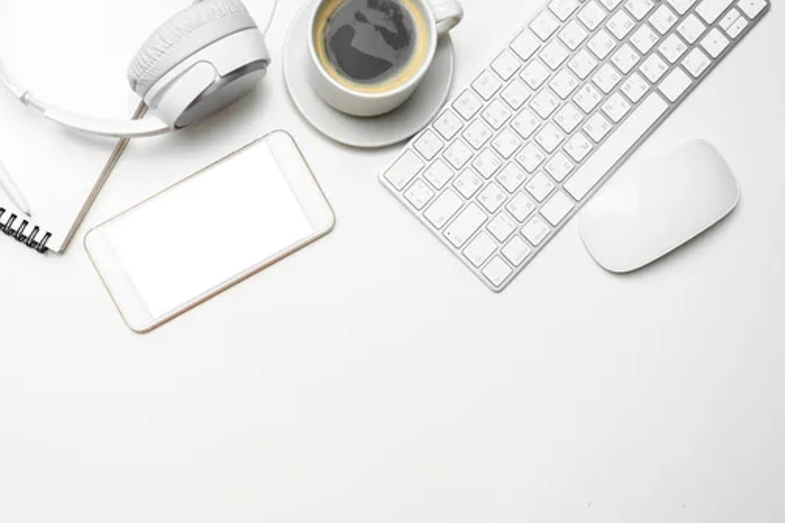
The headphone ear cup at [186, 39] to the white smartphone at [211, 231], how far in cm? Answer: About 13.4 cm, straight-line.
how wide the white computer mouse is in cm? Answer: Around 6.0 cm across.
Planning a pinch grasp on the white smartphone: how wide is it in cm? Answer: Probably around 7.9 cm.
Longest side of the white computer mouse — how long in cm? Answer: It comes to about 11.3 cm.
